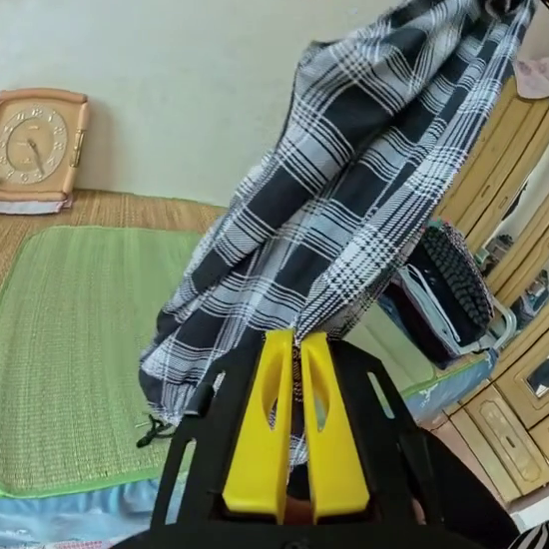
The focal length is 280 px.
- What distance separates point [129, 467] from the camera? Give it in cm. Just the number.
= 29.6
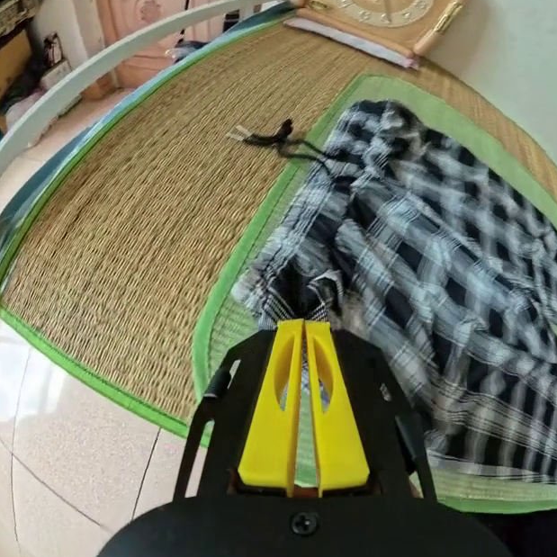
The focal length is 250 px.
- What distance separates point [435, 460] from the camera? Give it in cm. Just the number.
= 17.9
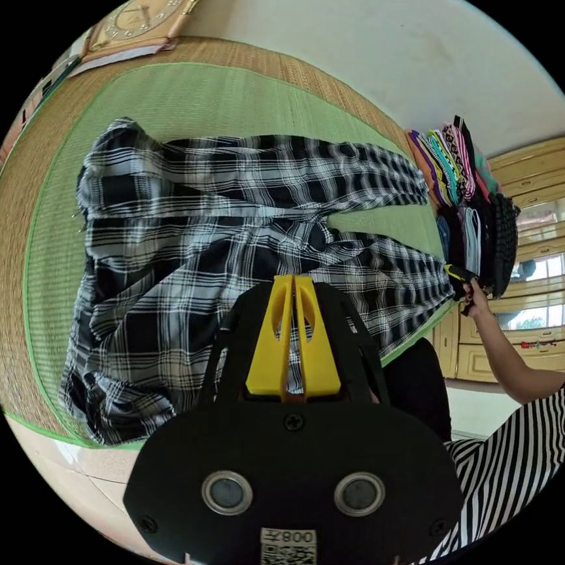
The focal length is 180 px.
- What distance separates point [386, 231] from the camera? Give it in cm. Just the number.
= 39.0
